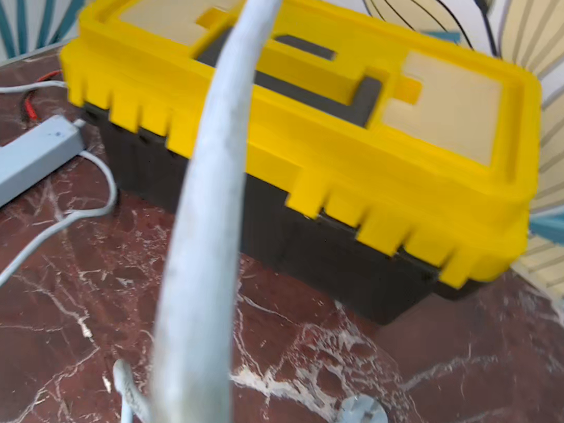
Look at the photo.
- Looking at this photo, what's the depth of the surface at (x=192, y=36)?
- ~271 millimeters
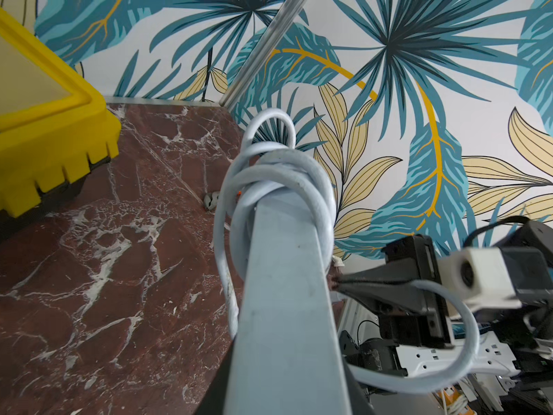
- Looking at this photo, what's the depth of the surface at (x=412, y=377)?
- ~82 millimeters
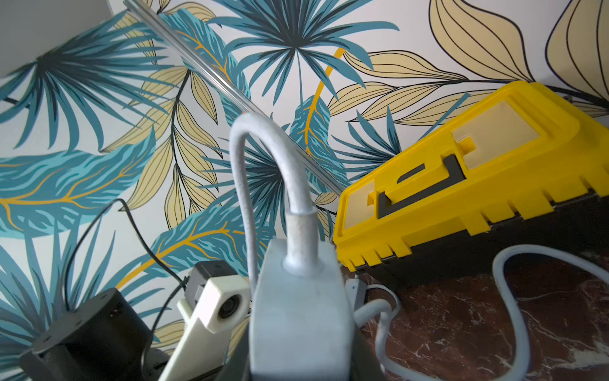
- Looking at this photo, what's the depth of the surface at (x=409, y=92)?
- ~472 millimeters
